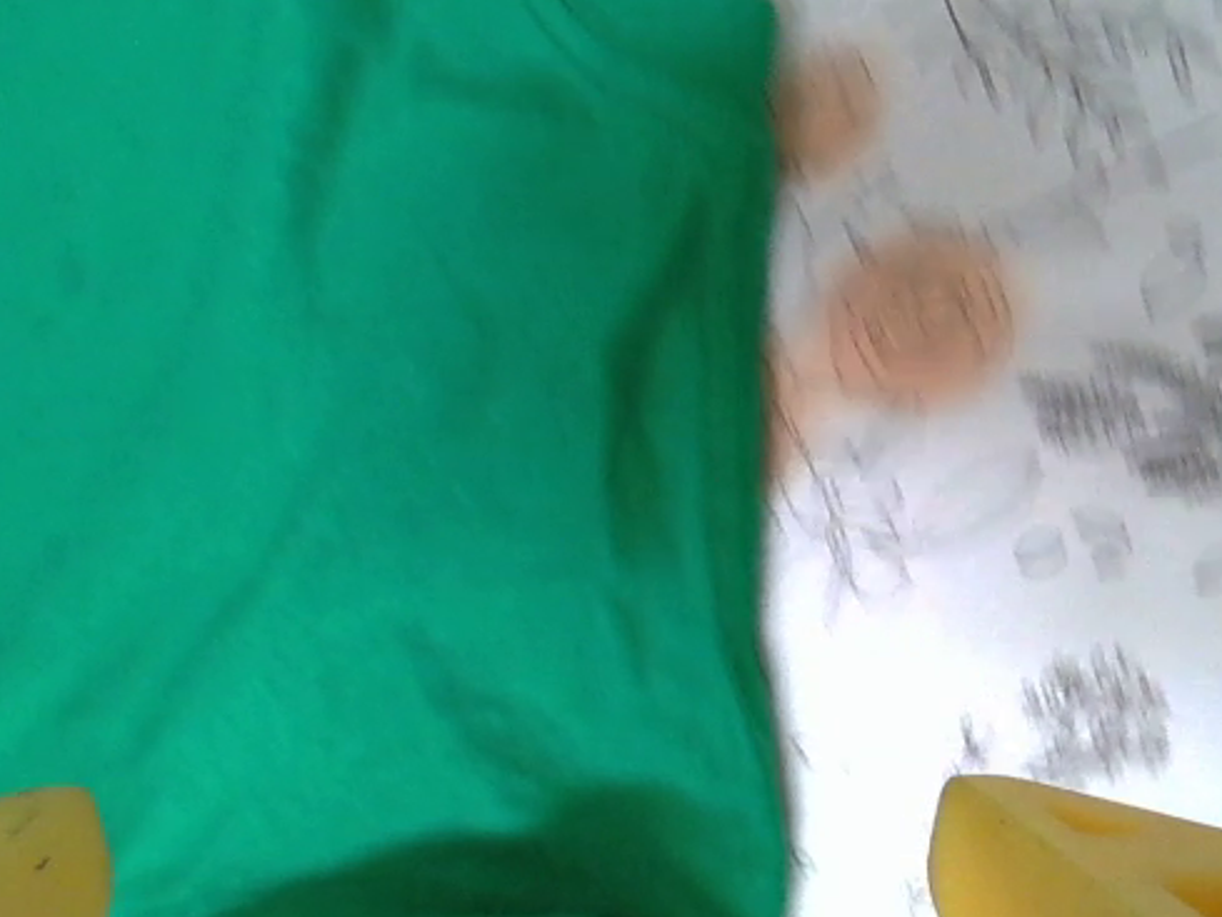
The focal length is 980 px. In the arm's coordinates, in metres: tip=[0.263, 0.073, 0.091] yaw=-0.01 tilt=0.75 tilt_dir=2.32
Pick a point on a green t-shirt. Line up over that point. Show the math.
Green t-shirt: at (231, 263)
Where the gripper would land: (783, 698)
Offset right in the image ≈ -0.125 m
Offset up in the image ≈ 0.094 m
Image right, in the arm's axes = (cos(yaw), sin(yaw)) = (cos(-0.01), sin(-0.01)) = (1.000, -0.010)
Image up, in the arm's axes = (-sin(yaw), cos(yaw)) = (0.010, 1.000)
Move = offset right * image right + offset up * image up = -0.125 * (1.000, -0.010) + 0.094 * (0.010, 1.000) = (-0.124, 0.095) m
Goal = tip + move = (0.263, 0.073) + (-0.124, 0.095) = (0.139, 0.168) m
Length of the move = sqrt((-0.124)^2 + 0.095^2) = 0.156 m
Lined up before moving (within 0.02 m)? 0.156 >= 0.02, so no
